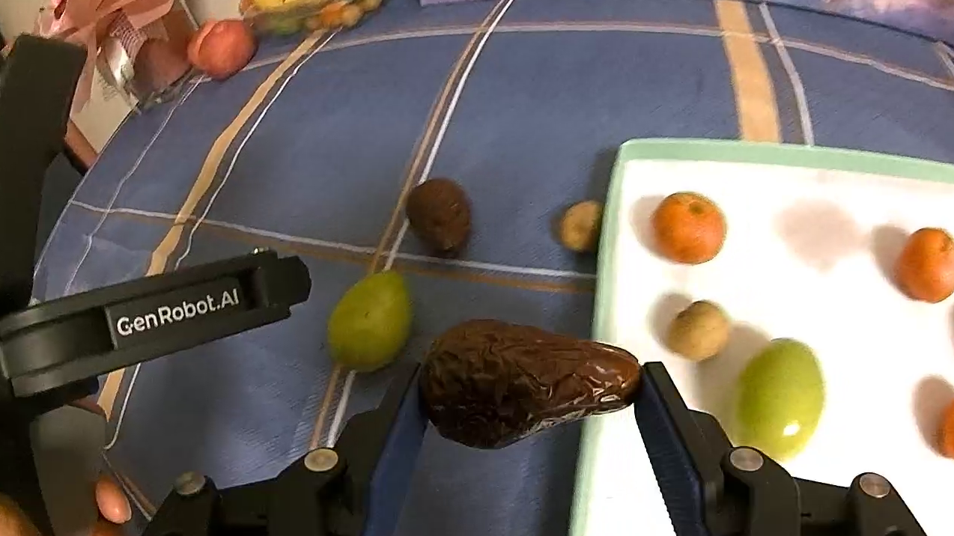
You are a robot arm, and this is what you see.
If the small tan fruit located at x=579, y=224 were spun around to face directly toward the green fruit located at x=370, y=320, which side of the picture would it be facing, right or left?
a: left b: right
a

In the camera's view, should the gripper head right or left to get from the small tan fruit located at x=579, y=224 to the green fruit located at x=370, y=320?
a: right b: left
b

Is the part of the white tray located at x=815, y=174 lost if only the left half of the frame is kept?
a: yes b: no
a

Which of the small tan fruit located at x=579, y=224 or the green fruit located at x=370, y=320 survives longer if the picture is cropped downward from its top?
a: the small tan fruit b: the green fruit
b

